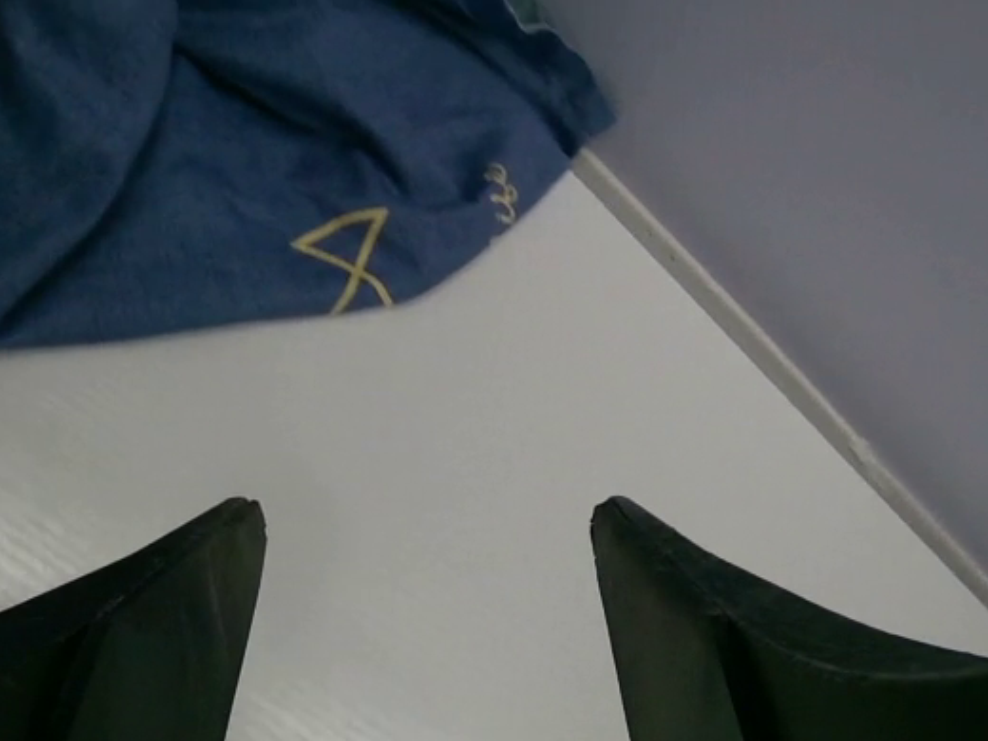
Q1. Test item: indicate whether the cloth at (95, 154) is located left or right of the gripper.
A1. left

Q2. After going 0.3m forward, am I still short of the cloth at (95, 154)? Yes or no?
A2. No.

